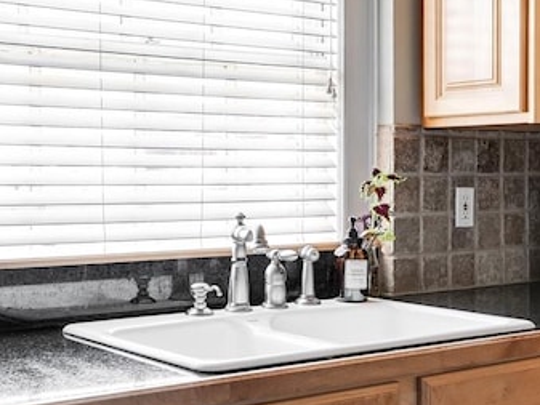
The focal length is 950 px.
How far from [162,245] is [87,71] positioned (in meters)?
0.43

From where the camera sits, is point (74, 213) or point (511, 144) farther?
point (511, 144)

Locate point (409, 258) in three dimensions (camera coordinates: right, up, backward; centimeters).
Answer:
(36, -14, -247)

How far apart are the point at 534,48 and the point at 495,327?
708 millimetres

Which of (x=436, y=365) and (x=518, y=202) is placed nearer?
(x=436, y=365)

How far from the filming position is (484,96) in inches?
90.1

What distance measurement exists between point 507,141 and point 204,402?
1.53 metres

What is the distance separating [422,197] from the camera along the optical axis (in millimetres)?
2488

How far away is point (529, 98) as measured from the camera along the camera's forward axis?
7.24 feet

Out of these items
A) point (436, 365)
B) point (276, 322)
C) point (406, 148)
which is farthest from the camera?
point (406, 148)

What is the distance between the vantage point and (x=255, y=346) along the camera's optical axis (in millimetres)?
1986

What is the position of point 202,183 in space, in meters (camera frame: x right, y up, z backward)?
(-0.16, 0.04, -2.20)

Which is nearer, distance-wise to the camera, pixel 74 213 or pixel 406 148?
pixel 74 213

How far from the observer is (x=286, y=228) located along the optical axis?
92.8 inches

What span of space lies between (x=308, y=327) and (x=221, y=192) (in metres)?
0.38

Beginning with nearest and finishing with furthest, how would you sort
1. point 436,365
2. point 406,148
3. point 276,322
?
point 436,365, point 276,322, point 406,148

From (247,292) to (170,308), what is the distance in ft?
0.57

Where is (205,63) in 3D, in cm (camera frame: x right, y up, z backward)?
(-15, 32, -220)

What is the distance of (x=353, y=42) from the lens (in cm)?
244

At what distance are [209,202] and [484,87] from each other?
2.37ft

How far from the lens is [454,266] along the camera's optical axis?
2571 mm

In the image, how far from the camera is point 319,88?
2.41m

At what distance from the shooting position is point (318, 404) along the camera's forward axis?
1.57 m
